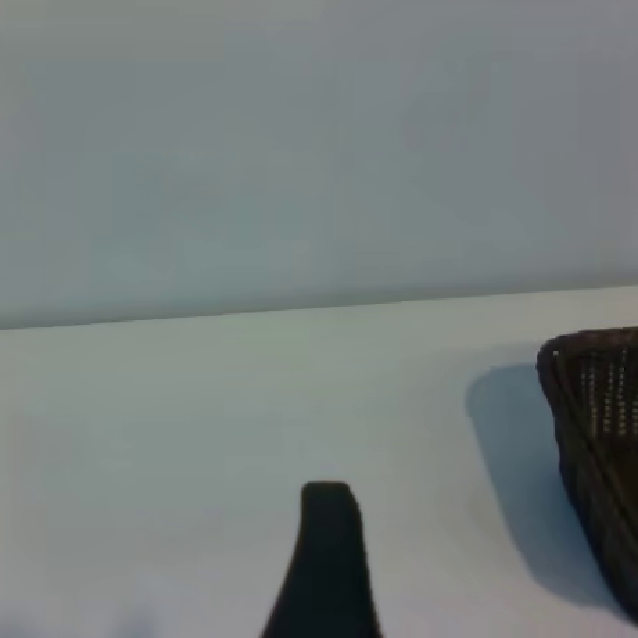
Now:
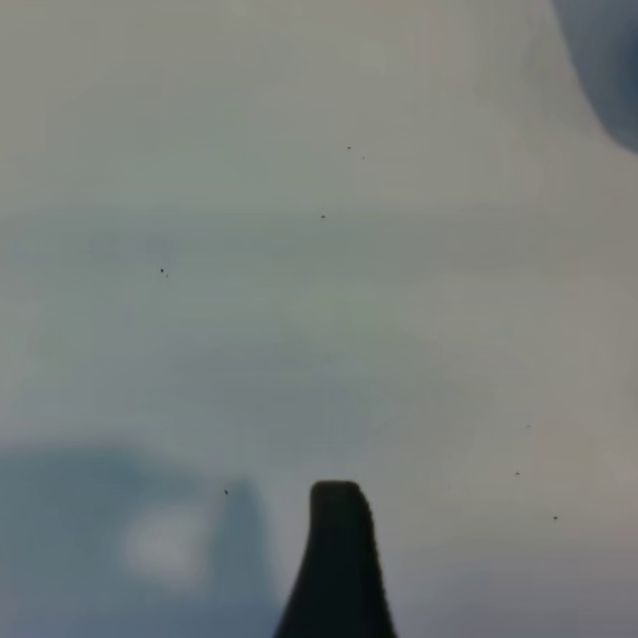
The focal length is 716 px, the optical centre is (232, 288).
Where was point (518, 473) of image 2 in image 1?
out of view
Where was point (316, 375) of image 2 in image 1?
out of view
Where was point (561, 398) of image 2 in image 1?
out of view
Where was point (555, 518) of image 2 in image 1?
out of view
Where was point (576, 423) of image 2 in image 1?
out of view
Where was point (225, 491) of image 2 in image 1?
out of view
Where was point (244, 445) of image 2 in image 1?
out of view
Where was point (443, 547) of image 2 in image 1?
out of view
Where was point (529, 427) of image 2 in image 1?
out of view
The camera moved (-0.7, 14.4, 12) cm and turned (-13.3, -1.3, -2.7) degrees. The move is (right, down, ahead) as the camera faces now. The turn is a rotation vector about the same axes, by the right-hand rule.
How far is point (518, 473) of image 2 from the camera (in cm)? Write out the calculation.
In image 1: out of view, so can't triangulate
Estimated depth ≈ 29.9 cm
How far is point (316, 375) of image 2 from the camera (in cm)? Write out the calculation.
In image 1: out of view, so can't triangulate
Estimated depth ≈ 31.0 cm
